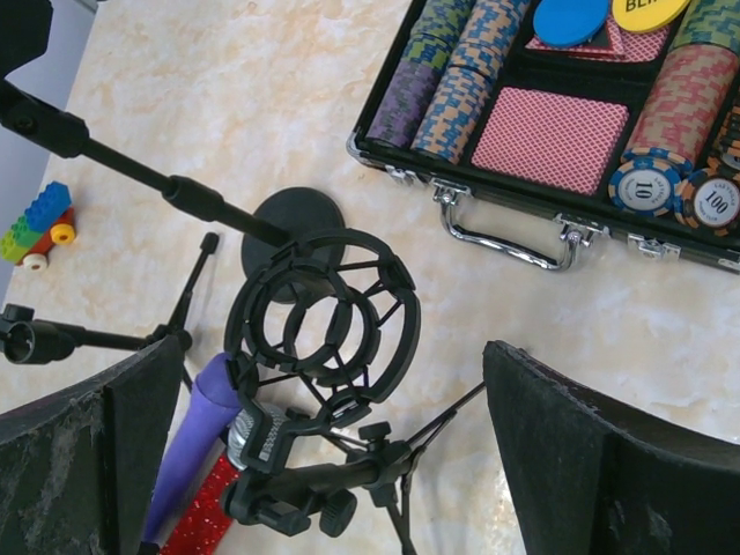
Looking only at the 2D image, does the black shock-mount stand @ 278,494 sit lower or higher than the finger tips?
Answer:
lower
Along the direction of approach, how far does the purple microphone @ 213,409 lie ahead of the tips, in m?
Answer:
0.102m
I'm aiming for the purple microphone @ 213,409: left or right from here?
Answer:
left
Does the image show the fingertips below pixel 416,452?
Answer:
no
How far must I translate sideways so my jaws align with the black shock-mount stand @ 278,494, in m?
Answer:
0.025m to the left
